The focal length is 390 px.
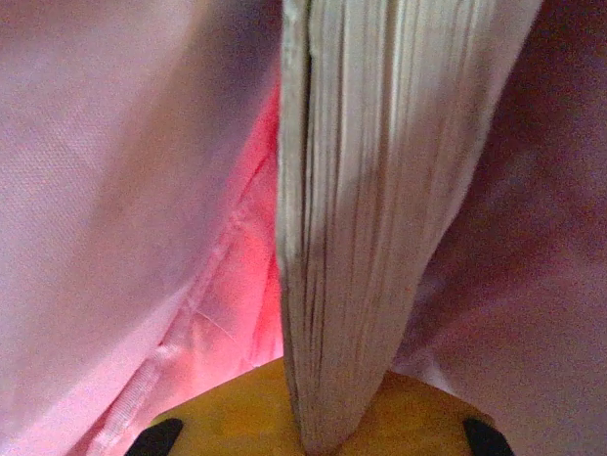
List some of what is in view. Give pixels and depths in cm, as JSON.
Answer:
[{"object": "thick book", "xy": [375, 190], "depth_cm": 5.9}]

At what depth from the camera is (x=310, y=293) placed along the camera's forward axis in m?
0.062

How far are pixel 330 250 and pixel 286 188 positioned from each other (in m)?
0.012

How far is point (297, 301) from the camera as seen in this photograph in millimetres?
62

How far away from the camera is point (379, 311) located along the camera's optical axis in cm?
6.4

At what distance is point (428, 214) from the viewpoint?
0.062 meters

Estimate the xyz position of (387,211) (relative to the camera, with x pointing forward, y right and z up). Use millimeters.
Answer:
(60, 13, 3)

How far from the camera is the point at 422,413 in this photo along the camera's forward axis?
65 mm

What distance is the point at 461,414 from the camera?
64mm

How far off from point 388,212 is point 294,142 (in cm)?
1.8

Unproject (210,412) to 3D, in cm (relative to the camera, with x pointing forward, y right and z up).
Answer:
(6.6, -1.6, -3.2)

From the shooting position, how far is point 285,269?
0.061 meters

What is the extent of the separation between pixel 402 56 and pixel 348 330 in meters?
0.043

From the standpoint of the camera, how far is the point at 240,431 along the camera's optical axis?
6.0 cm
